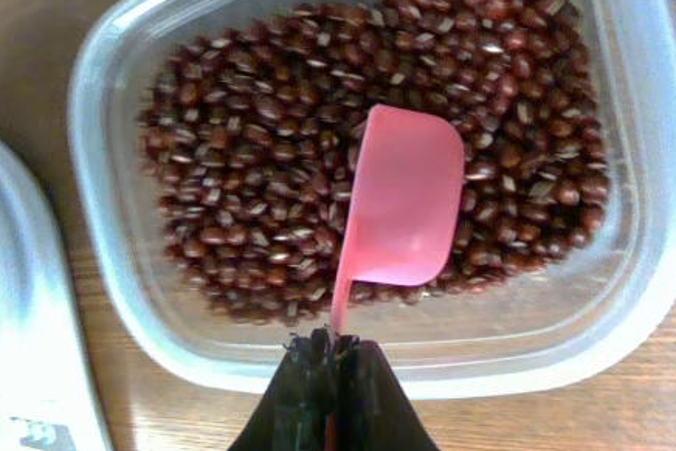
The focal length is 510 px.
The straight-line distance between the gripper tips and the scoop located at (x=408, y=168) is 4.6 cm.
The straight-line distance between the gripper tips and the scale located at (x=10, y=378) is 29.0 cm.
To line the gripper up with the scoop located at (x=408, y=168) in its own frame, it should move 1.5 cm right and 2.6 cm up.
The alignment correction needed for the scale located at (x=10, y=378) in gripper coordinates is 19.7 cm left and 15.6 cm down.
